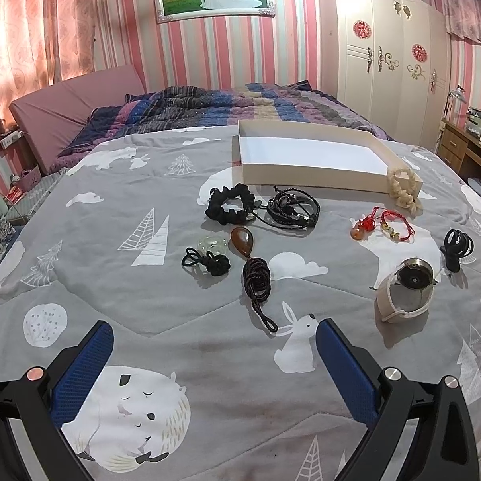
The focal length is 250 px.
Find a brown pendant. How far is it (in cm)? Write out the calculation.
Position in the image: (240, 236)
Edges: (232, 229), (252, 249)
Span in the image = sqrt((252 - 232)^2 + (249 - 229)^2) = 28 px
True span: about 3.1 cm
Distance = focal length * true span / span in the image = 250 * 3.1 / 28 = 27.7 cm
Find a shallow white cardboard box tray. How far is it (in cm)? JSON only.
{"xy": [280, 151], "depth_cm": 42.7}
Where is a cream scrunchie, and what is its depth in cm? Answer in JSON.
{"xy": [404, 198], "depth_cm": 28.1}
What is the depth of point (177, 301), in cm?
22.0
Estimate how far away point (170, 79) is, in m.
2.419
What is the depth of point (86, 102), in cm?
153.2
